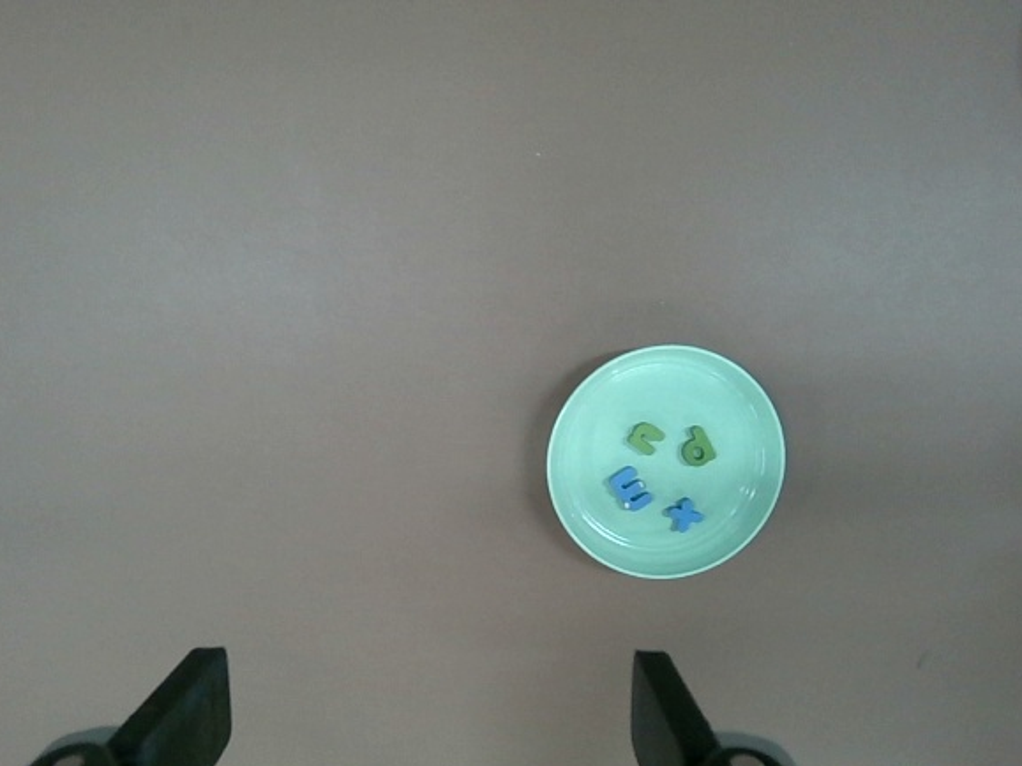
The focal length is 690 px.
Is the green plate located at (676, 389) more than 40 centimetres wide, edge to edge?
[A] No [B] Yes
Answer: A
